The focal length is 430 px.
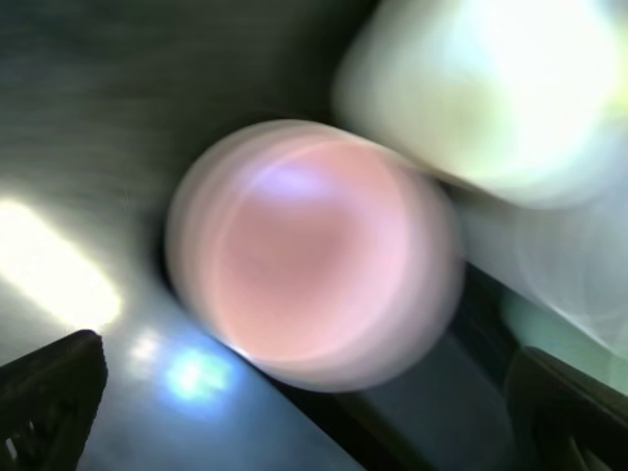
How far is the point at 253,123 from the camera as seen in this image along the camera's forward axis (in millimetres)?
218

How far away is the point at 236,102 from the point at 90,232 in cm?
9.7

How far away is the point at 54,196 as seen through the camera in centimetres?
19.3

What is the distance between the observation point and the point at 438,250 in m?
0.256

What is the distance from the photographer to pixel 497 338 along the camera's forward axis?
0.273 meters

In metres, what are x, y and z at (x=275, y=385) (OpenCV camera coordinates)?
(-0.021, 0.083, 0.232)

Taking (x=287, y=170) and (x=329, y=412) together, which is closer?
(x=287, y=170)

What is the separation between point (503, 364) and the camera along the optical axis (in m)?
0.275

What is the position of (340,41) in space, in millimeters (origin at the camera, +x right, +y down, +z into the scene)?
(14, -104, 228)

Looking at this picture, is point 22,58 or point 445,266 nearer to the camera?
point 22,58

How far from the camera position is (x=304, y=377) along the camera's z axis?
0.235 meters

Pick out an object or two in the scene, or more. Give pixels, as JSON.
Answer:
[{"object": "pink cup", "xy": [313, 255]}]

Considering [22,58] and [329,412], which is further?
[329,412]

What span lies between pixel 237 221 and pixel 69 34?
11.7 cm

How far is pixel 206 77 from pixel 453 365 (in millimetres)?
217

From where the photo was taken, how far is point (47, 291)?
19.5cm

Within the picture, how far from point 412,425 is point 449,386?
0.106ft

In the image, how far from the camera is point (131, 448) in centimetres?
21.3
